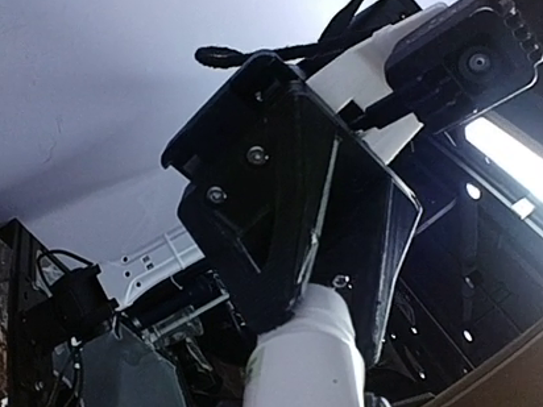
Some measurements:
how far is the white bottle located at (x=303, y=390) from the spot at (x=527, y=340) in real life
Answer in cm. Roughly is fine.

281 cm

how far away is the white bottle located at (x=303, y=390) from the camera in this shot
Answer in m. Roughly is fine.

0.09 m

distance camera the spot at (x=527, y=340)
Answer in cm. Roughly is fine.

232 cm

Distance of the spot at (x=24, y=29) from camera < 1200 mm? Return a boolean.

true

